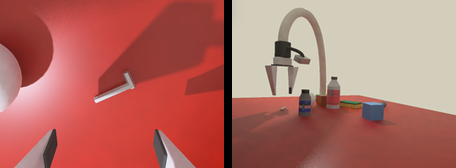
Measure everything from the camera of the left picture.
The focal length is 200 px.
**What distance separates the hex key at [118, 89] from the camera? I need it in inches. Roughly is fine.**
8 in

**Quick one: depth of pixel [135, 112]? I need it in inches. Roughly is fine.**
9 in

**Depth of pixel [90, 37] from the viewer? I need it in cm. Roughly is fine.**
19 cm

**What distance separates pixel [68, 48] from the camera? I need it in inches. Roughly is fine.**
8 in

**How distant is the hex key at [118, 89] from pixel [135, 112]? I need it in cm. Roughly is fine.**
4 cm

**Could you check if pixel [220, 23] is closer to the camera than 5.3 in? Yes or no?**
No

